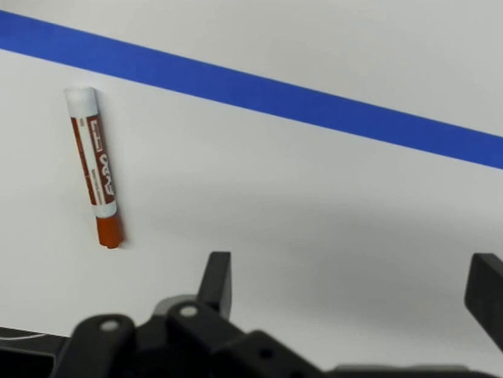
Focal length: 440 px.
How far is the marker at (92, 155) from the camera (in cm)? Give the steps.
Physical size ≈ 12.6 cm
Opposite edges: (79, 88), (111, 248)
Size in the image = √((111 − 79)² + (248 − 88)²) = 163 px
Distance from the camera = focal length × physical size / size in the image = 440 × 12.6 / 163 = 34.0 cm
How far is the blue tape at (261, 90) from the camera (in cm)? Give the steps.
Physical size ≈ 2.4 cm
Opposite edges: (255, 110), (263, 77)
Size in the image = √((263 − 255)² + (110 − 77)²) = 34 px
Distance from the camera = focal length × physical size / size in the image = 440 × 2.4 / 34 = 31.1 cm
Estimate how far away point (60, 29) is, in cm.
29.3
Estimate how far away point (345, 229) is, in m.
0.372
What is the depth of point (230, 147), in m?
0.336
